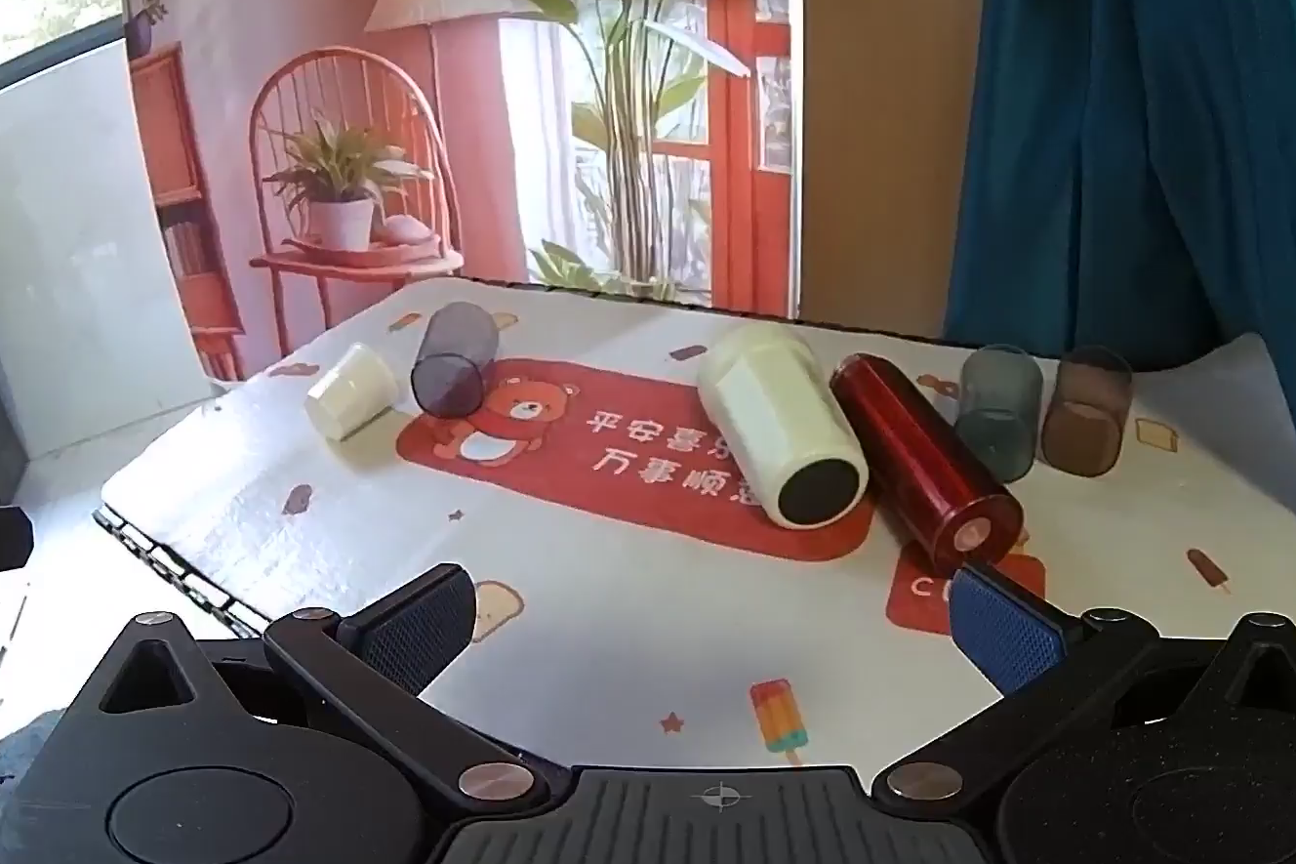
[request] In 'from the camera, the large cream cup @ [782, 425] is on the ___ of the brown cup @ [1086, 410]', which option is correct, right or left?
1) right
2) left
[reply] 2)
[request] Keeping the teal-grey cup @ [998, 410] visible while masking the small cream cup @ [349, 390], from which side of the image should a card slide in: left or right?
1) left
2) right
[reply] 1)
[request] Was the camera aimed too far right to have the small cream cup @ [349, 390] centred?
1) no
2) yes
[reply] 2)
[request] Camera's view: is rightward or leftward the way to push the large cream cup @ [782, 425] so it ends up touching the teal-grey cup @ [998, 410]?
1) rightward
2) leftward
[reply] 1)
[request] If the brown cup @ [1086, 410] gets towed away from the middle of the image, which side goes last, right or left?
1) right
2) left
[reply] 2)
